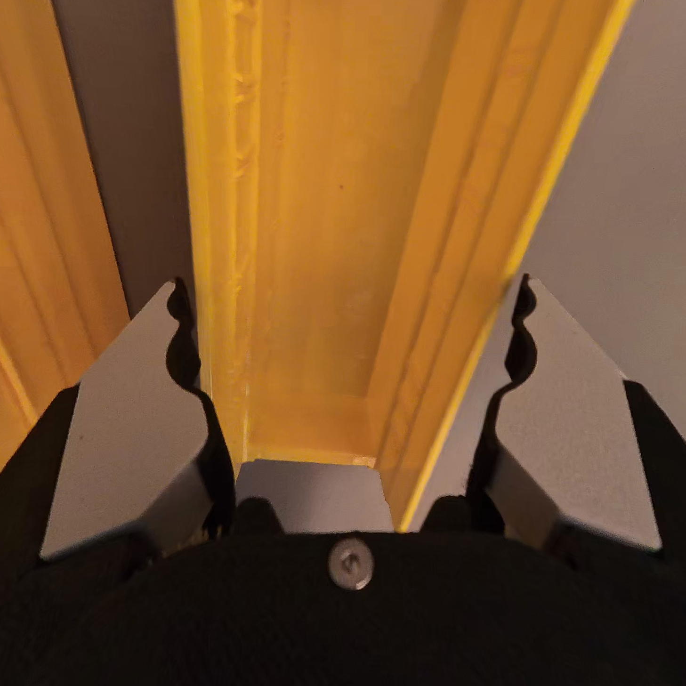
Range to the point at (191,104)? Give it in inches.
That's 3.7 inches.
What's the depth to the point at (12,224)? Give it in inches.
The depth is 5.7 inches.
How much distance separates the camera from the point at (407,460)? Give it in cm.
Estimated at 20.6 centimetres.
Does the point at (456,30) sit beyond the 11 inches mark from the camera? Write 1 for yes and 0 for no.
0
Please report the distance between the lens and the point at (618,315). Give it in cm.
The depth is 25.6 centimetres.
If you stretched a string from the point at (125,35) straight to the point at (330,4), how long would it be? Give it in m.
They're about 0.093 metres apart.
